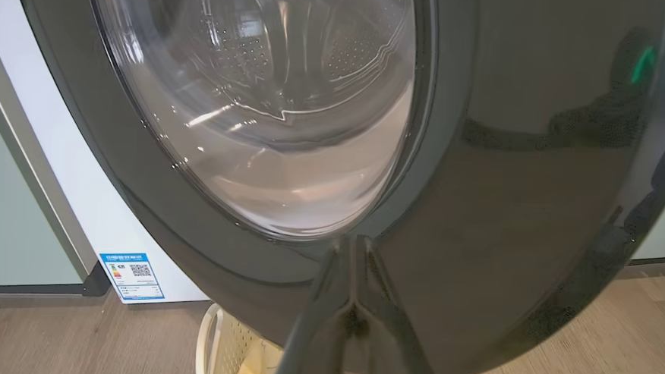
| the spot at <59, 307> compared to the spot at <619, 366>, nearer | spot at <619, 366> |
| closer one (the spot at <70, 335>, the spot at <39, 237>) | spot at <39, 237> |
| the spot at <87, 357> camera range (cm) | 58.5 |
| the spot at <651, 345> observed depth (cm) | 58.8 |
